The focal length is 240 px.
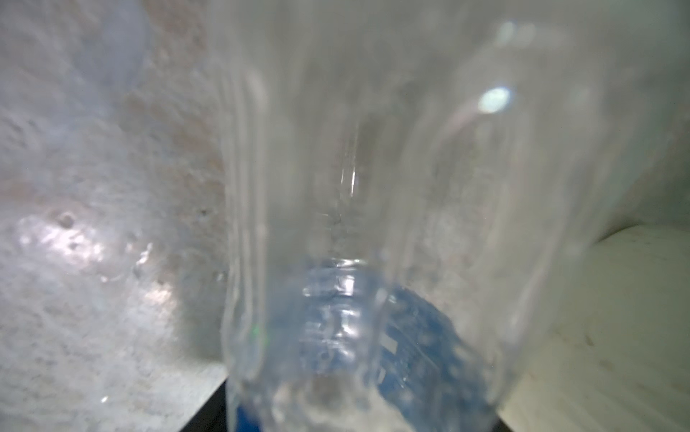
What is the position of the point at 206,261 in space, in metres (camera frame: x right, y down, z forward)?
(-0.043, 0.012, 0.077)

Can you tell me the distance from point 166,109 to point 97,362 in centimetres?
7.6

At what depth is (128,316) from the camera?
0.244 feet

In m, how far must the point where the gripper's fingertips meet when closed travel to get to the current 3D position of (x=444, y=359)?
0.06

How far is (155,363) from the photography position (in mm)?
82

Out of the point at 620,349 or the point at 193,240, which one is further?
the point at 620,349

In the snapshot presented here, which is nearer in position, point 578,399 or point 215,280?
point 215,280

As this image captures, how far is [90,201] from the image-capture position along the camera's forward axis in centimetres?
6.2

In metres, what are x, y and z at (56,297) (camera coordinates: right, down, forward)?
(-0.078, 0.019, 0.067)

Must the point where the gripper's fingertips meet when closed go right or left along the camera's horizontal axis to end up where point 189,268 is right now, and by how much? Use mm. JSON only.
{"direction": "left", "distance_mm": 47}

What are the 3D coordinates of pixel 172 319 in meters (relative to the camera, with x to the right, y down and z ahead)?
(-0.055, 0.030, 0.079)

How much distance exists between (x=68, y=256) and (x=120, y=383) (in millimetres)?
45

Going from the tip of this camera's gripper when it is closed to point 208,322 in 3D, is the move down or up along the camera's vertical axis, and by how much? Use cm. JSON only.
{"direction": "up", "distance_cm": 1.8}

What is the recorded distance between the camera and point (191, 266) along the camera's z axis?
3.00 inches

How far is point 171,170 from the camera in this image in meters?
0.07

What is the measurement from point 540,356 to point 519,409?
32mm

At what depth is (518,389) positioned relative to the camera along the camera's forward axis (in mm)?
144

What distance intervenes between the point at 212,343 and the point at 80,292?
1.57 inches

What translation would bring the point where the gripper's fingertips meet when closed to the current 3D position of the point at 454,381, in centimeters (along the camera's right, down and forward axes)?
(6.2, 2.9, 3.5)

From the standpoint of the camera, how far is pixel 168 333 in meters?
0.08

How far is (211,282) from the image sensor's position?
0.08 metres

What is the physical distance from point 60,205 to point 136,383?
5.9 cm

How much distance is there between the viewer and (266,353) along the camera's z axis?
0.09 m
